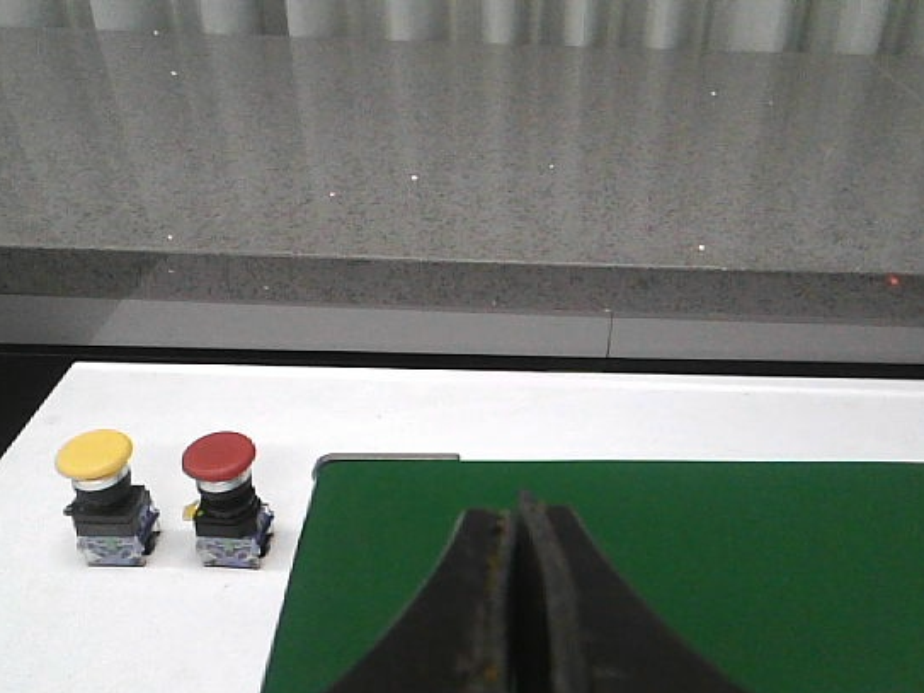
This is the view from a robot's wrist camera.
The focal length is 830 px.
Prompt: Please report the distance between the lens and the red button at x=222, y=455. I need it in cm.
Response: 45.3

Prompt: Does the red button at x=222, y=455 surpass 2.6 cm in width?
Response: yes

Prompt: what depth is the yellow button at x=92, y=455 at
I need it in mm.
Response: 450

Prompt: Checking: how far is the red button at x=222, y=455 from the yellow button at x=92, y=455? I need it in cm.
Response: 6.8

